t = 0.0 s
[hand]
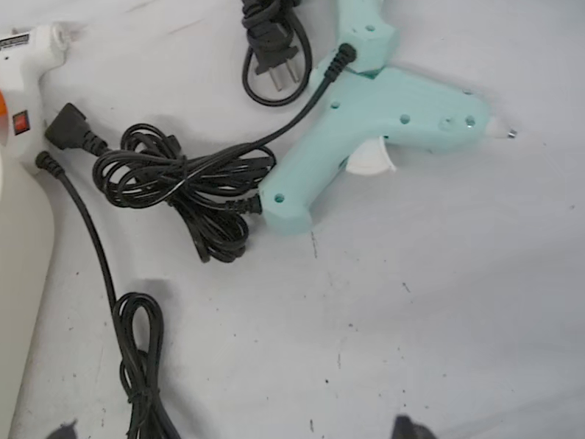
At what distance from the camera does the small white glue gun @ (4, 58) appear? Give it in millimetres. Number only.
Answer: 319
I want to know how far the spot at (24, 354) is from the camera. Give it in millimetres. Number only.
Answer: 260
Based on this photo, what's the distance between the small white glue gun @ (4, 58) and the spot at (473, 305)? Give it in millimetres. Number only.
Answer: 330
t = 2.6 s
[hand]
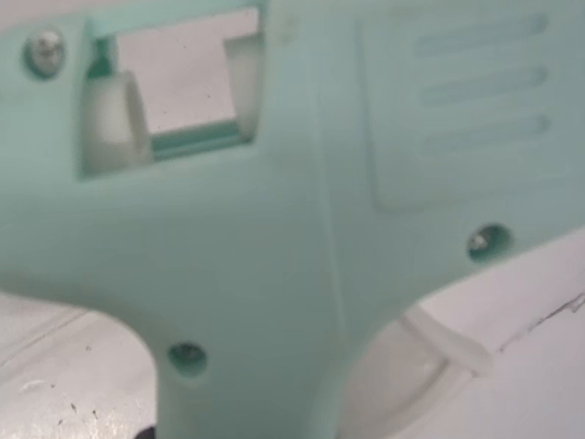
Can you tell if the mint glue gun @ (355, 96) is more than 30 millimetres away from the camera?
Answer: yes
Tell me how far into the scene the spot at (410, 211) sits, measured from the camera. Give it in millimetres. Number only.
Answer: 62
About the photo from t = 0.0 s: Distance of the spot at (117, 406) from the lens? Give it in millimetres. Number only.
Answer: 261
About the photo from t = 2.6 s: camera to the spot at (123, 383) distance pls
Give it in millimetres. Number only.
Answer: 211
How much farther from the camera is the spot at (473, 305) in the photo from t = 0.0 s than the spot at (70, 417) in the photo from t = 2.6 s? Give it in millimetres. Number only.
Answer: 63
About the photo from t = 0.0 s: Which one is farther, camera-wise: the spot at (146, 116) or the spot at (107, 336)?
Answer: spot at (146, 116)
